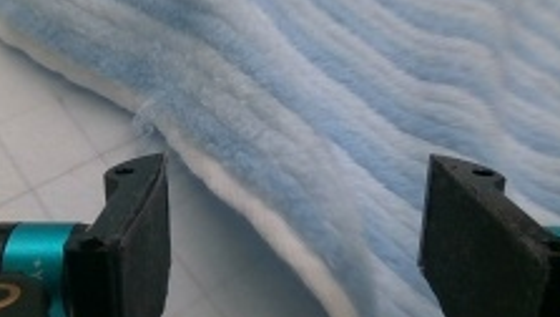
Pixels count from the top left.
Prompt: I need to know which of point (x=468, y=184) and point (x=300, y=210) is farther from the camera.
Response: Point (x=300, y=210).

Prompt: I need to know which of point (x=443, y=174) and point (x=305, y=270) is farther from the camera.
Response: Point (x=305, y=270).

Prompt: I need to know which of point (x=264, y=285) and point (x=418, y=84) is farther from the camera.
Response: Point (x=418, y=84).

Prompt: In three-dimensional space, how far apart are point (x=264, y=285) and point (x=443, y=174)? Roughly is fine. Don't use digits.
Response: Fifty-three millimetres.

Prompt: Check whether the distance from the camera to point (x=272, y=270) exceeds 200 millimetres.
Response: No.

